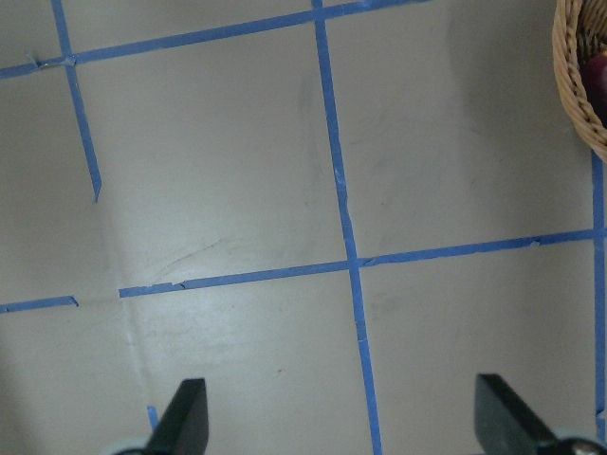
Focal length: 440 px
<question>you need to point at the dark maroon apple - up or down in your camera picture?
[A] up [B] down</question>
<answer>A</answer>
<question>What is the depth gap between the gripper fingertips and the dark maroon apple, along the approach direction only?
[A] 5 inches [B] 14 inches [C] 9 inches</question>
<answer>C</answer>
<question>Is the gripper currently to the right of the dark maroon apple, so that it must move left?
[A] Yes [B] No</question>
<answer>B</answer>
